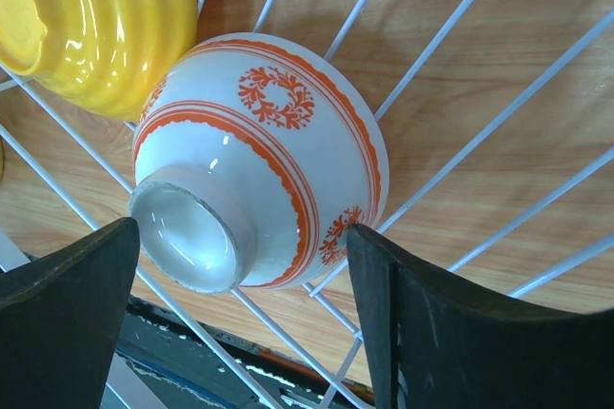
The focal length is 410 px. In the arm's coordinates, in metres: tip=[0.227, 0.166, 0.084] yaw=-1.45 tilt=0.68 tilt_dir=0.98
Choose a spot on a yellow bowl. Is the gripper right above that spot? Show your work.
Yellow bowl: pixel (84, 16)
Going straight down, the gripper lands at: (241, 227)
Error right in the image ≈ -0.070 m
Error up in the image ≈ 0.070 m
Image right, in the arm's axes = (cos(yaw), sin(yaw)) = (cos(-1.45), sin(-1.45)) = (0.121, -0.993)
Image up, in the arm's axes = (-sin(yaw), cos(yaw)) = (0.993, 0.121)
Move = error right · image right + error up · image up = -0.070 · (0.121, -0.993) + 0.070 · (0.993, 0.121) = (0.061, 0.078) m
New position = tip + move = (0.227, 0.166) + (0.061, 0.078) = (0.288, 0.244) m
Length of the move = √(0.061² + 0.078²) = 0.099 m
Lined up (within 0.02 m)? 0.099 ≥ 0.02, so no
